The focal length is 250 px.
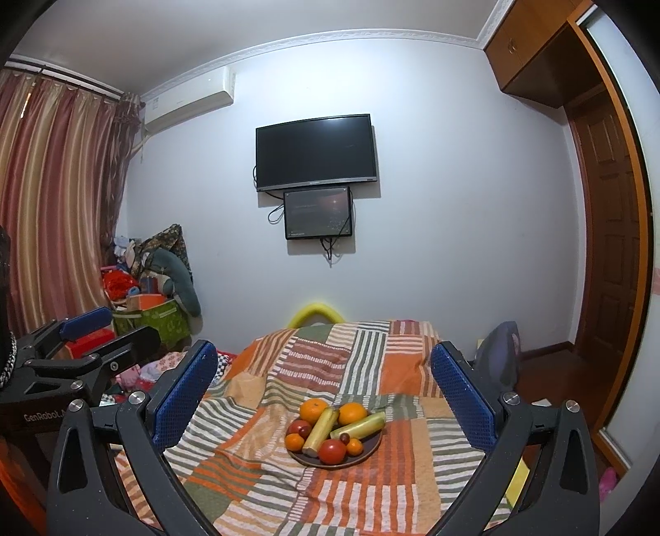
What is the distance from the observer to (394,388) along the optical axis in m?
0.577

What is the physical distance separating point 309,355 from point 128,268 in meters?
1.613

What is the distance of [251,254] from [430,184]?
1.204 m

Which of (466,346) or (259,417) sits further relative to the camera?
(466,346)

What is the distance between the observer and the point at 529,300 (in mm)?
1358

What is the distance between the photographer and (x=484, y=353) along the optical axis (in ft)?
4.153

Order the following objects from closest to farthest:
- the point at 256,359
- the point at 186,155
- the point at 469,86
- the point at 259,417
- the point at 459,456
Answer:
the point at 459,456
the point at 259,417
the point at 256,359
the point at 469,86
the point at 186,155

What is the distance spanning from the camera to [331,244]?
4.965ft

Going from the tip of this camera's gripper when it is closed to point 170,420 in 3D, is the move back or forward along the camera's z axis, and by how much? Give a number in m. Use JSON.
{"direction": "back", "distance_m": 0.054}

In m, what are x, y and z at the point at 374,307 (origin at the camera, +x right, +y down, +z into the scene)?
(0.318, 0.207, 1.528)

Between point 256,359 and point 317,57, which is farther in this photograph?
point 317,57

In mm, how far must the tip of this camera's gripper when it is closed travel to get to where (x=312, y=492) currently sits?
345

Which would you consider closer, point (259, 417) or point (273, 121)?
point (259, 417)

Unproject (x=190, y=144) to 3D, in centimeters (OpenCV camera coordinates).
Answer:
(-99.1, -97.4, 155.4)

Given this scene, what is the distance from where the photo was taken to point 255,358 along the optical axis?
0.742m

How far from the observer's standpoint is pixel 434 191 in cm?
137.4

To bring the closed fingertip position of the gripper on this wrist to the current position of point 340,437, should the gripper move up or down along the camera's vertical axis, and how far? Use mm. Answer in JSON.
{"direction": "down", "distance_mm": 254}

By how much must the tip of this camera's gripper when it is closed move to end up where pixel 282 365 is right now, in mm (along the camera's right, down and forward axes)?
(-115, 227, 559)

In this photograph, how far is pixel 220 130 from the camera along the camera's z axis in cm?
150.8

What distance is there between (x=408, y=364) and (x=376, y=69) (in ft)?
5.791

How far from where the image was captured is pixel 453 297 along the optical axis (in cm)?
144.3

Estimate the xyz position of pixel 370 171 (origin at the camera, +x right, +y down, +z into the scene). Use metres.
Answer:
(0.272, -0.577, 1.348)

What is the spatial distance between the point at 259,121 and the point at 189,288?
1235 millimetres

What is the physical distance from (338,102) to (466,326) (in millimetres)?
1673

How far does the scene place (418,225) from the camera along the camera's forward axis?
4.657 ft

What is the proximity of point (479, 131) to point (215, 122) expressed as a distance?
1836 mm

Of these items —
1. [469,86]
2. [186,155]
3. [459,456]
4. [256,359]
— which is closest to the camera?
[459,456]
